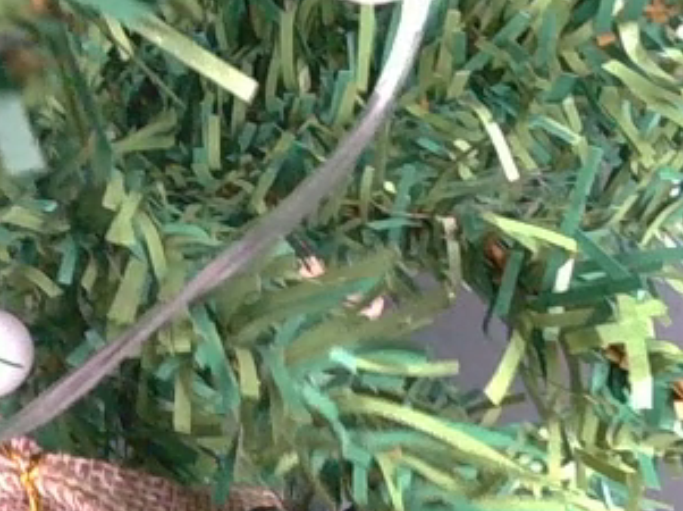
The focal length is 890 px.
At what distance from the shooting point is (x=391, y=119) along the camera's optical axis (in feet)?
0.439

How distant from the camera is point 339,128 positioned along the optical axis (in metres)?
0.136

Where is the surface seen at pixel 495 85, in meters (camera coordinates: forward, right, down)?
(0.127, 0.022, -0.024)

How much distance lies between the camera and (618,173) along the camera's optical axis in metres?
0.169

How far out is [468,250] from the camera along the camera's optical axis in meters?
0.130

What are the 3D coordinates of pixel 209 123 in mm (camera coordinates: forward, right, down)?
(143, -21, -21)

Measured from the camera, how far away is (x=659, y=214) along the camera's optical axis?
16.8 cm

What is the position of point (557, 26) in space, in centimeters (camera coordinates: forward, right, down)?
(11.4, 2.7, -2.9)

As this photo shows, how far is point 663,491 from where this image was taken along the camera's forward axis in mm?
338

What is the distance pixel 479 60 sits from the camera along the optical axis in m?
0.123

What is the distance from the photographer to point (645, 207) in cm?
16.9

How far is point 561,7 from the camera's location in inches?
4.41
